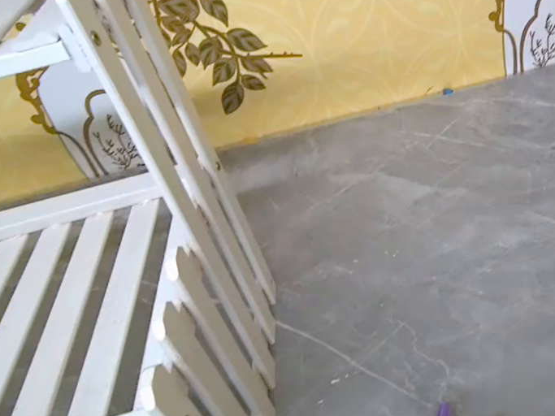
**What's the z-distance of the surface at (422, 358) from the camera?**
~0.407 m.

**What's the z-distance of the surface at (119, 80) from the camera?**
~0.292 m.

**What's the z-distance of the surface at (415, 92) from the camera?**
~0.703 m.

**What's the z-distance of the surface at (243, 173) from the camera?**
~0.638 m.

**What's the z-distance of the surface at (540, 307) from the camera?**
~0.402 m.

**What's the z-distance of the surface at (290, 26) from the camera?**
~0.662 m.

